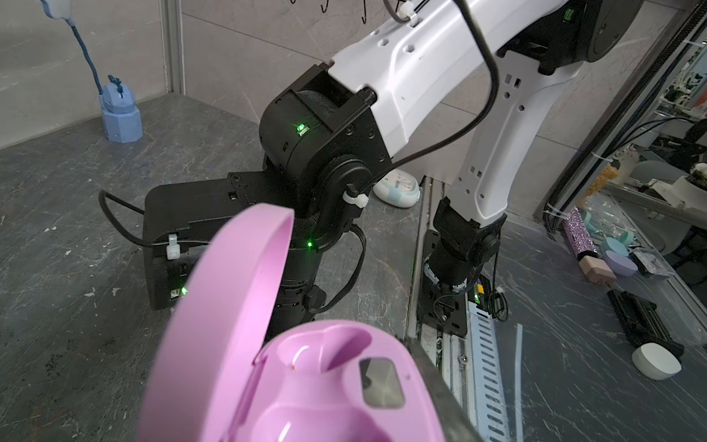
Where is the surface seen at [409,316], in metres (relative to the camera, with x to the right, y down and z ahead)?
(0.078, 0.125, 0.455)

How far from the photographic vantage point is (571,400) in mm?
431

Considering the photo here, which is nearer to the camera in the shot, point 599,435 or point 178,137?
point 599,435

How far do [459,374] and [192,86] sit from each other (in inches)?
35.38

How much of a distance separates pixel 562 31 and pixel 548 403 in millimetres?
404

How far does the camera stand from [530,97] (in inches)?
11.27

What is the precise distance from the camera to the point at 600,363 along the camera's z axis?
0.49 m

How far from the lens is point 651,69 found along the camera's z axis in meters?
0.54

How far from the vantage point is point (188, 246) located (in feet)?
0.53

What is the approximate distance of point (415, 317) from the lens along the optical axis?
45.6 cm

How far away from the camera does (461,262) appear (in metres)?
0.47

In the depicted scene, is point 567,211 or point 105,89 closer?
point 105,89

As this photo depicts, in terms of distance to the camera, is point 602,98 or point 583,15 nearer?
point 583,15

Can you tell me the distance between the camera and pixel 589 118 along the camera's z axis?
623mm

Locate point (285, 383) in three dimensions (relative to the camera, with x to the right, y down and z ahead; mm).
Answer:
(-16, 34, 71)

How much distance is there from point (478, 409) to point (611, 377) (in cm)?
23.8

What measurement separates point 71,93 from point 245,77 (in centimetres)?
36.7
